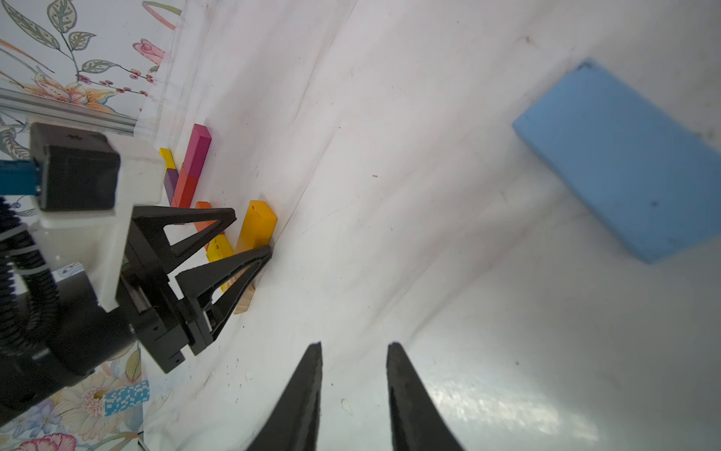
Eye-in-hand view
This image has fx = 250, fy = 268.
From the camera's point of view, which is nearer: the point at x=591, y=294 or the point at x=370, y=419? the point at x=591, y=294
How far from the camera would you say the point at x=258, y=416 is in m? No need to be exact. 0.24 m
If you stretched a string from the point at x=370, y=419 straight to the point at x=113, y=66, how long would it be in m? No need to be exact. 0.78 m
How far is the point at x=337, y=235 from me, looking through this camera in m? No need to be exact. 0.18 m
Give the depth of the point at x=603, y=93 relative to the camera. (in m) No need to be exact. 0.08 m
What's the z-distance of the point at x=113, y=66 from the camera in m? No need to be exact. 0.55 m
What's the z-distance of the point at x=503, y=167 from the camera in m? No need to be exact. 0.11 m
